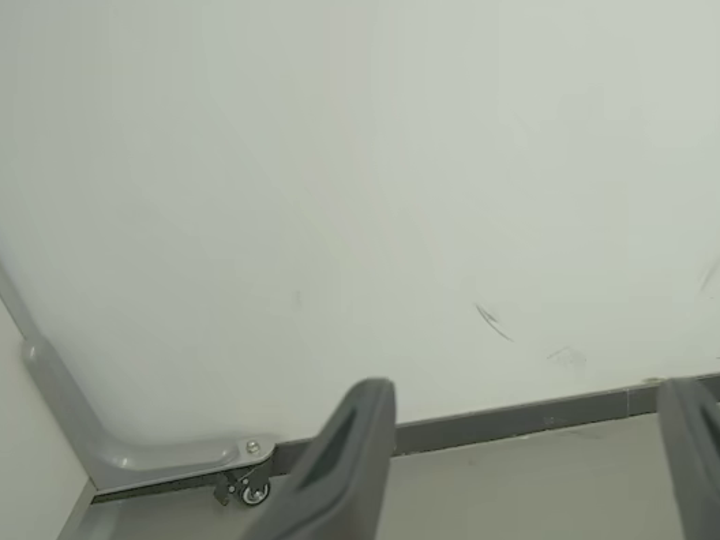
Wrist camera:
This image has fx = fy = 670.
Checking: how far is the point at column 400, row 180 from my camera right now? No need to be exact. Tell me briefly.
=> The point at column 400, row 180 lies at roughly 72 centimeters from the camera.
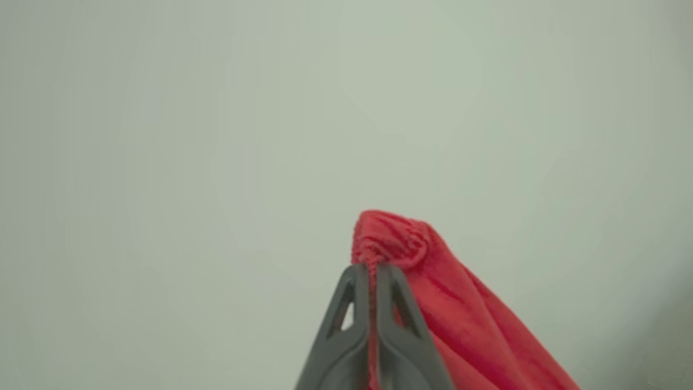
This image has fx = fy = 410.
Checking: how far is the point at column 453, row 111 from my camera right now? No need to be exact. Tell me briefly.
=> The point at column 453, row 111 lies at roughly 70 centimeters from the camera.
